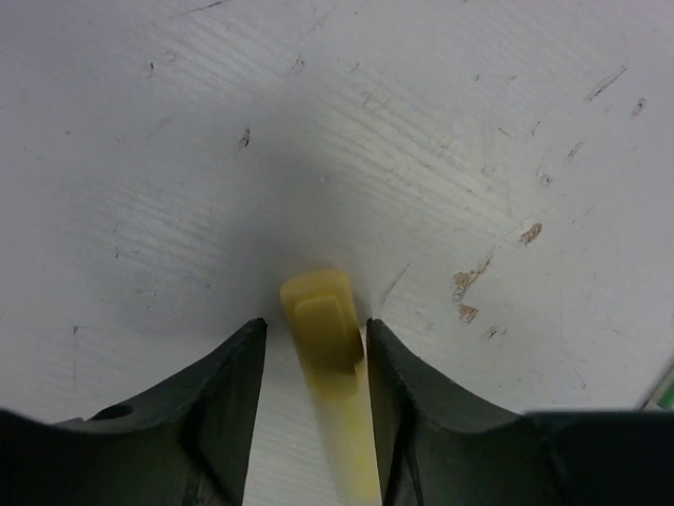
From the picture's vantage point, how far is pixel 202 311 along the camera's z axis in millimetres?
146

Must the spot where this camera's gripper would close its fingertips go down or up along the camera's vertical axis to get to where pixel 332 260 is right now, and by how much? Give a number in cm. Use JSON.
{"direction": "up", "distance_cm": 2.3}

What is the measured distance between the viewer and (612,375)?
6.96 inches

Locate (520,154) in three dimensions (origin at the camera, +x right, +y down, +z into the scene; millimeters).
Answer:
(60, -35, 139)

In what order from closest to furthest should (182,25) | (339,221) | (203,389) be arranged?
1. (203,389)
2. (182,25)
3. (339,221)

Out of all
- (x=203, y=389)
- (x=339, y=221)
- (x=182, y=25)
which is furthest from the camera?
(x=339, y=221)

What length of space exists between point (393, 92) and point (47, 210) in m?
0.115

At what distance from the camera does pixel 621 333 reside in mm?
170

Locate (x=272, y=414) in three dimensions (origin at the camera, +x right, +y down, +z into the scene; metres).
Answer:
(-0.029, 0.063, 0.164)

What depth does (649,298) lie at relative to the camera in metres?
0.165

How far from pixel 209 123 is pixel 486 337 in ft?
0.419

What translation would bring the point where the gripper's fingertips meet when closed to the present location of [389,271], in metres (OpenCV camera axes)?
(0.025, -0.019, 0.000)

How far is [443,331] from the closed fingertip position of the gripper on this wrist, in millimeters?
49

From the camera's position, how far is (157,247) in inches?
5.36

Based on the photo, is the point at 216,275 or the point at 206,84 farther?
the point at 216,275

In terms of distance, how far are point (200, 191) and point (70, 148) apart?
0.040 meters

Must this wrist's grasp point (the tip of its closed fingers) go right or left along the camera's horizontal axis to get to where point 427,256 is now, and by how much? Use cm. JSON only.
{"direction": "right", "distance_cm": 3.8}

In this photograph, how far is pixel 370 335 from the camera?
0.130 m

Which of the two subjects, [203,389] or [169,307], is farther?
[169,307]

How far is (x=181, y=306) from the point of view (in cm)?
14.4

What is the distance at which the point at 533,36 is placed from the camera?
127 millimetres

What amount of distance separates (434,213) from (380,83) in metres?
0.046

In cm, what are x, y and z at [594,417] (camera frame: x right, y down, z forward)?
(2.1, 1.4, 3.4)

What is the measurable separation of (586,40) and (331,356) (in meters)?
0.132

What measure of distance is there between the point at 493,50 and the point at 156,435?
135 mm

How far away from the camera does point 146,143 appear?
0.410 ft
